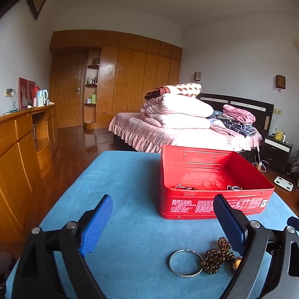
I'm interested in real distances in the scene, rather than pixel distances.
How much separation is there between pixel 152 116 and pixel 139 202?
1.177m

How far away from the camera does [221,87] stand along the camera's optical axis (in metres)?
2.581

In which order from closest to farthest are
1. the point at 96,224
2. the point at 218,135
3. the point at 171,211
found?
the point at 96,224 → the point at 171,211 → the point at 218,135

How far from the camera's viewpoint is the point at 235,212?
7.3 centimetres

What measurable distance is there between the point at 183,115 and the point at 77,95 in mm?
3126

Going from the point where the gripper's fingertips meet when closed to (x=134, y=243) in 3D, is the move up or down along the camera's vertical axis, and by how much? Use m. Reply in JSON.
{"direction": "down", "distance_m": 0.099}

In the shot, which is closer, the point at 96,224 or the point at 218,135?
the point at 96,224

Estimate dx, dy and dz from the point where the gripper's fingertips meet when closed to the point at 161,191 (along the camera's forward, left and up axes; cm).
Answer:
(10.1, -0.8, -2.8)

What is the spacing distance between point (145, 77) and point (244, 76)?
2389 millimetres

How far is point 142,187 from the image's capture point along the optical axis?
324 millimetres

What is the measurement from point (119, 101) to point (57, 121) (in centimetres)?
177.1

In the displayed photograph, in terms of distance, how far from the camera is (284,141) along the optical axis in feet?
4.523

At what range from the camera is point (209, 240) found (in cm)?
18.0

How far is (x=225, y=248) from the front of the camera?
149mm

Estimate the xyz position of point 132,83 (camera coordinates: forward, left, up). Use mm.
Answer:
(3259, 444, 1666)

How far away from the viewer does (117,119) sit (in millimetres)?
2238

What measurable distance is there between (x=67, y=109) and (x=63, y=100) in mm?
286

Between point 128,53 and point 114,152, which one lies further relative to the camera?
point 128,53

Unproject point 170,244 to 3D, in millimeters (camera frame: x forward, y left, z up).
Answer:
(178, -28, -144)

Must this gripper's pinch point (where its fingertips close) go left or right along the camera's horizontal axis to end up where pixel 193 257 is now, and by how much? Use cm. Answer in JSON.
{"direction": "right", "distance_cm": 4.7}

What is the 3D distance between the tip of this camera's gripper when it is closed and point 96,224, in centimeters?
7.0

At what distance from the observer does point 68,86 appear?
2.968 metres

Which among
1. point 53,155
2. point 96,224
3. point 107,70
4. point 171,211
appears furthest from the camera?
point 107,70

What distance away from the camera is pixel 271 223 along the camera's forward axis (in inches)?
7.20

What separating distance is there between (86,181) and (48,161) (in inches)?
52.59

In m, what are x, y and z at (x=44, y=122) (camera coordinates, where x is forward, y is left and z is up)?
(1.408, 1.342, 0.357)

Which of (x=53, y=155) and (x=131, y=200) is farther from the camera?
(x=53, y=155)
